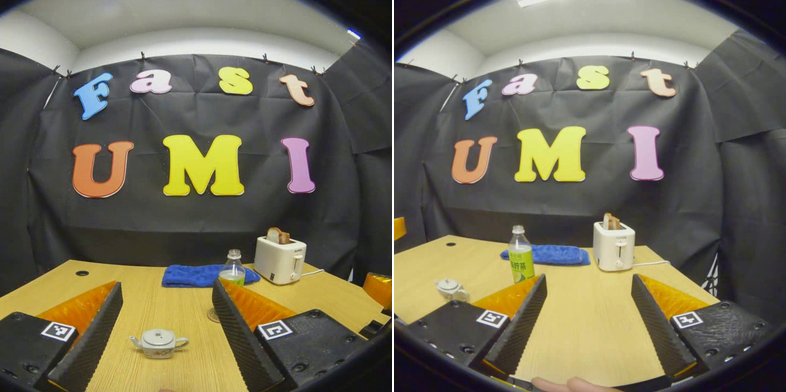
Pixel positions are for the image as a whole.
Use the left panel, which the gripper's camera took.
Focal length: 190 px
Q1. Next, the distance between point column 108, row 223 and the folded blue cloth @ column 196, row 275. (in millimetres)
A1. 418

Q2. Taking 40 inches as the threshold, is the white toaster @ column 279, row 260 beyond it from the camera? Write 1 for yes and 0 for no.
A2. 0

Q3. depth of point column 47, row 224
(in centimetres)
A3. 67.1

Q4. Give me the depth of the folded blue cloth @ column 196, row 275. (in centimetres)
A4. 58.9

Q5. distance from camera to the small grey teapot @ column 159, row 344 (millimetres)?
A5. 203

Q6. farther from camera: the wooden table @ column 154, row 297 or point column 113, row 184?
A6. point column 113, row 184

